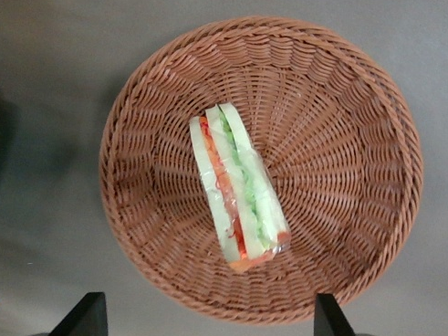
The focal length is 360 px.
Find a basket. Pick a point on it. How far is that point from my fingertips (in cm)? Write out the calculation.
Where the fingertips would meet: at (213, 298), depth ≈ 16.3 cm
Basket: at (347, 125), depth ≈ 33.9 cm
Ahead = object depth - fingertip depth = 33.9 - 16.3 = 17.6 cm
Right of the fingertips ≈ 11.5 cm
Down from the fingertips ≈ -10.9 cm
Distance = √(ahead² + right² + down²) = √(17.6² + 11.5² + (-10.9)²) = 23.7 cm
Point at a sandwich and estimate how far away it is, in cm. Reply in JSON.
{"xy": [237, 190], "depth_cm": 28.4}
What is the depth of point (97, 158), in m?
0.39
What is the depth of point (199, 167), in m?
0.31
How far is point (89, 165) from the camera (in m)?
0.39
